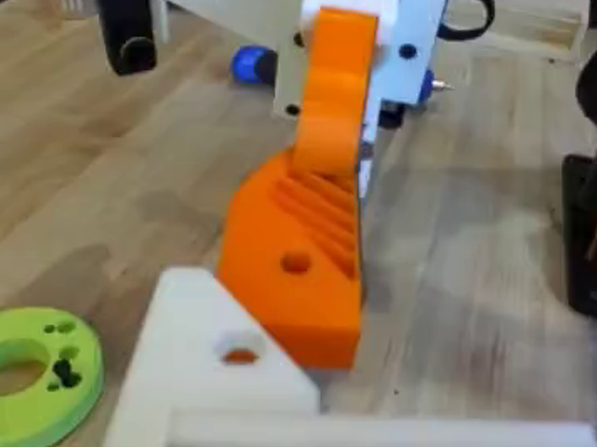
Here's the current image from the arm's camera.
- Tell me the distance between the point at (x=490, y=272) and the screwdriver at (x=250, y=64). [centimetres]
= 32.7
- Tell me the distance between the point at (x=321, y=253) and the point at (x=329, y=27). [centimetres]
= 8.3
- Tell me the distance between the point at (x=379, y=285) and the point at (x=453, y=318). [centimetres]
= 5.3
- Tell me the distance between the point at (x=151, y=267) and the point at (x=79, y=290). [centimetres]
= 4.7
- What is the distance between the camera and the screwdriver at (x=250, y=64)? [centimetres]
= 61.5
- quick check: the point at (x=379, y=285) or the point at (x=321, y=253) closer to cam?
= point at (x=321, y=253)
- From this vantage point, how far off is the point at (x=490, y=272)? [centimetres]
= 42.8
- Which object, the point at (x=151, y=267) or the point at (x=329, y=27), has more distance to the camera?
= point at (x=151, y=267)
